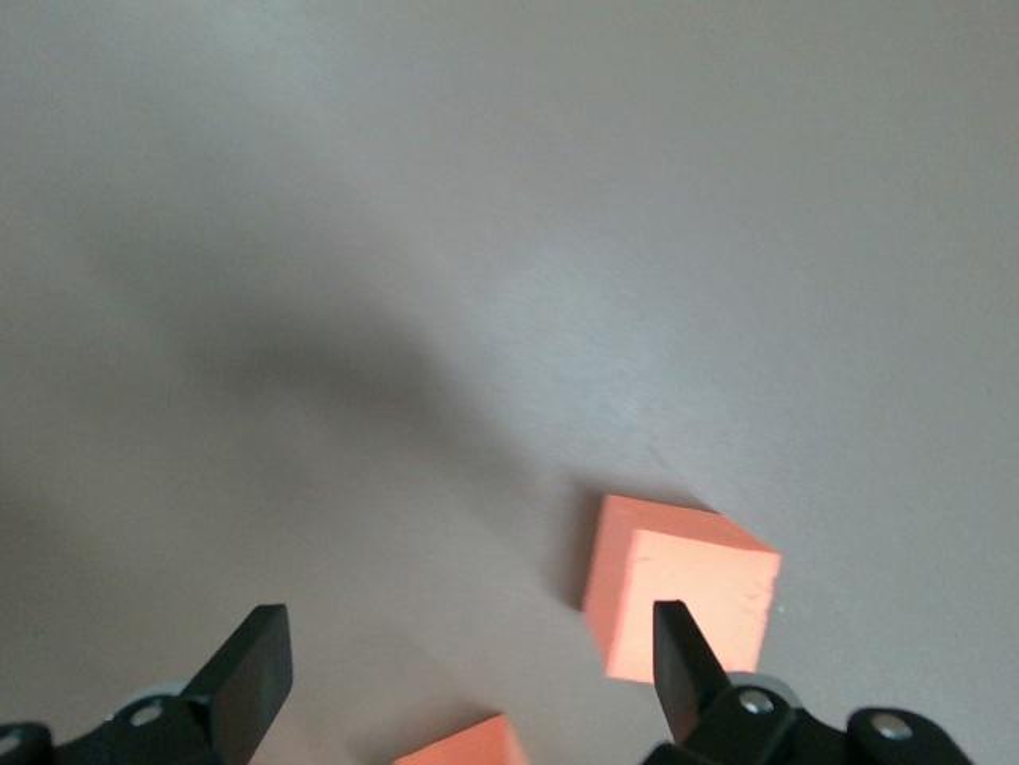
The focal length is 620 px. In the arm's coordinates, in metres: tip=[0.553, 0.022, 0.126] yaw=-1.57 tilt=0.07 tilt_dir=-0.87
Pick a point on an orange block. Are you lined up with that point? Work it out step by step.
Orange block: pixel (656, 550)
Where the gripper would land: (473, 493)
Gap right in the image ≈ 0.070 m
Gap up in the image ≈ -0.010 m
Image right, in the arm's axes = (cos(yaw), sin(yaw)) = (cos(-1.57), sin(-1.57)) = (0.001, -1.000)
Image up, in the arm's axes = (-sin(yaw), cos(yaw)) = (1.000, 0.001)
Move = gap right · image right + gap up · image up = 0.070 · (0.001, -1.000) + (-0.010) · (1.000, 0.001) = (-0.010, -0.070) m
New position = tip + move = (0.553, 0.022) + (-0.010, -0.070) = (0.543, -0.048) m
Distance to move = √((-0.010)² + (-0.070)²) = 0.071 m
Lined up (within 0.02 m)? 0.071 ≥ 0.02, so no
